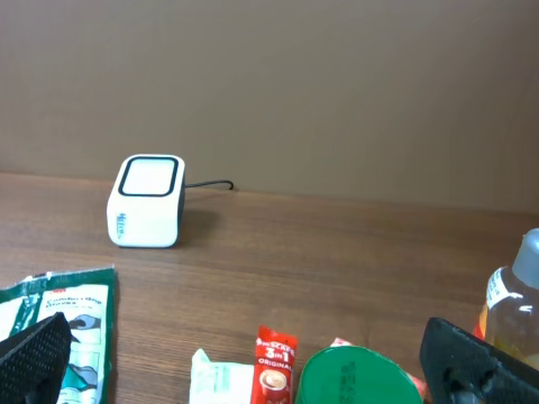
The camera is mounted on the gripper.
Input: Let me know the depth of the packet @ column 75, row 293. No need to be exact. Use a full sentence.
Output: From where the picture was taken, the packet @ column 75, row 293 is about 357 mm away.
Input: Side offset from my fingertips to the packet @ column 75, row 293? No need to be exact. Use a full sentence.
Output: The lateral move that lines the hand up with the packet @ column 75, row 293 is 169 mm left.
